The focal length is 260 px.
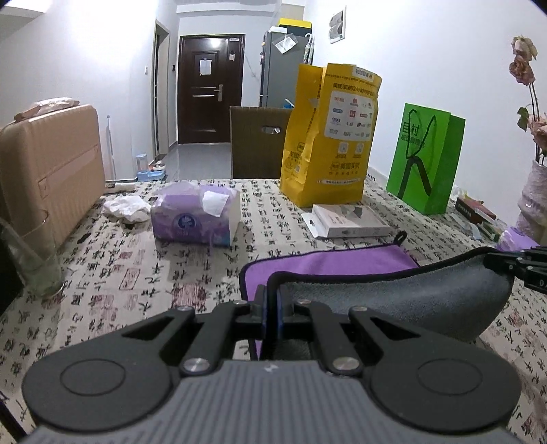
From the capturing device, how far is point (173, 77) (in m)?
3.631

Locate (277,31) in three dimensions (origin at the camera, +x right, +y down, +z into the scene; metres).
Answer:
(0.054, -2.281, 2.320)

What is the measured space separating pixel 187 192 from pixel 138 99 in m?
2.816

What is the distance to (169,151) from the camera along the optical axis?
3.840 m

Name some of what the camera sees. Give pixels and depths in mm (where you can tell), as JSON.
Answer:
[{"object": "glass", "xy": [34, 263]}, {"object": "beige suitcase", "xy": [48, 171]}, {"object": "purple tissue box", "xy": [195, 219], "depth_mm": 371}, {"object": "green bag", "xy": [427, 157], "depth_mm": 533}, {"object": "yellow bag", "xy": [330, 137], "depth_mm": 458}, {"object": "patterned tablecloth", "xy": [113, 273], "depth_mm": 314}]

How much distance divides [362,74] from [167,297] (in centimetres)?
48.9

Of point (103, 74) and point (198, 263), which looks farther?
point (103, 74)

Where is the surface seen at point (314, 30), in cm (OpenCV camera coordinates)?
(49.2, -233.6, 233.2)

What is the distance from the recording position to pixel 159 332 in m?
0.076

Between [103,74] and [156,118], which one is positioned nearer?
[103,74]

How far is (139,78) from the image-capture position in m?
2.245

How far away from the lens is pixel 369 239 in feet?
1.460

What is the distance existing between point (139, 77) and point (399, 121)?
8.811 feet

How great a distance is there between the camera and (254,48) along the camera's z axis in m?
3.678

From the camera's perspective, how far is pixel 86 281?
28.8 cm

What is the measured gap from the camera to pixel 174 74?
3664 mm

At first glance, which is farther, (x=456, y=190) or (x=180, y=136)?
(x=180, y=136)

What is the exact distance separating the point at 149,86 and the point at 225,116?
1747 mm
